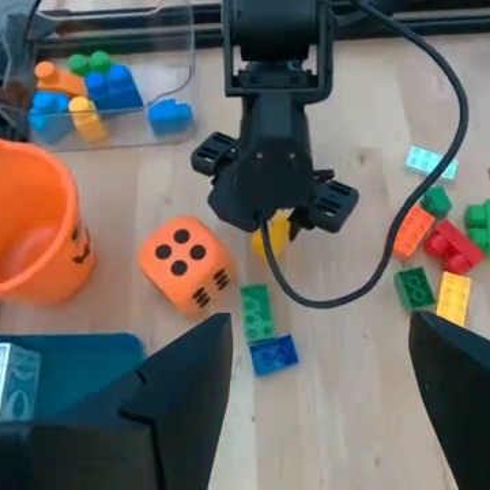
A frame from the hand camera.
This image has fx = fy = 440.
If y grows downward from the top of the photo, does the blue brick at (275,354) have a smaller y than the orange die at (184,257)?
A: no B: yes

A

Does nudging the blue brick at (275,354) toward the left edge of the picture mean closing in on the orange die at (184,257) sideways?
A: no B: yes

B

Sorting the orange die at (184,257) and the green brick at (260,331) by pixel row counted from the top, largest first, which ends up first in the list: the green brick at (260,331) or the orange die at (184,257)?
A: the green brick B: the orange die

A

